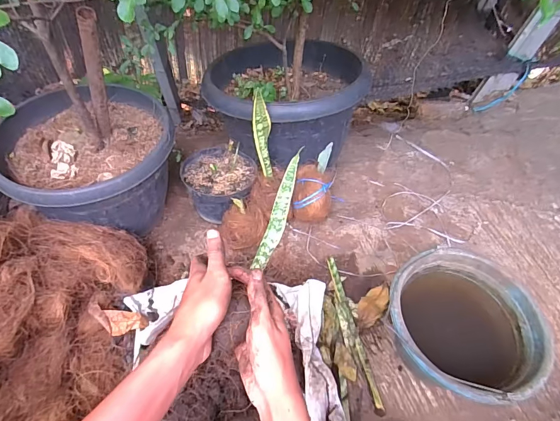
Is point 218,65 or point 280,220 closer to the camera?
point 280,220

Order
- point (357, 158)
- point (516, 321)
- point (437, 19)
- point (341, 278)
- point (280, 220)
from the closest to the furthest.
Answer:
1. point (280, 220)
2. point (516, 321)
3. point (341, 278)
4. point (357, 158)
5. point (437, 19)

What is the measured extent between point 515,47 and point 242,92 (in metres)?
0.940

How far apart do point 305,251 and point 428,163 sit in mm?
503

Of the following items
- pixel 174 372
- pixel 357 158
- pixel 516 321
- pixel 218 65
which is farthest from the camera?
pixel 357 158

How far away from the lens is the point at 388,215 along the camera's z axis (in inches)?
35.52

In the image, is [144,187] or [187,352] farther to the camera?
[144,187]

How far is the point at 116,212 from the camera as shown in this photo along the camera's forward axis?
704 mm

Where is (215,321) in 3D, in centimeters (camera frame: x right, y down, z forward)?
(-6.3, 10.7, 34.3)

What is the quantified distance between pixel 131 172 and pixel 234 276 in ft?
1.153

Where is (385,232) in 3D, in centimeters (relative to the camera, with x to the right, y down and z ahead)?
(25.8, 5.5, 86.5)

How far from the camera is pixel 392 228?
87.6cm

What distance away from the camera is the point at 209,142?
3.761ft

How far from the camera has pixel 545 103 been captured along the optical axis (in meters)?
1.250

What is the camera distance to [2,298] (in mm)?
546

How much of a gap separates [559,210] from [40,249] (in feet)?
3.925

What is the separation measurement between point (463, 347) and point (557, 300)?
0.239 meters

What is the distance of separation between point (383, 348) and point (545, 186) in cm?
71.5

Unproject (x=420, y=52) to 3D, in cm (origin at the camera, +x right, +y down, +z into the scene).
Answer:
(50.7, -56.9, 128.2)

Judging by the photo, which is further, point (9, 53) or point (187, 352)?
point (187, 352)

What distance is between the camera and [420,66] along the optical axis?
1300 millimetres

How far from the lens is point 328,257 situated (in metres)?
0.815

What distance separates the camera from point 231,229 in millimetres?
778
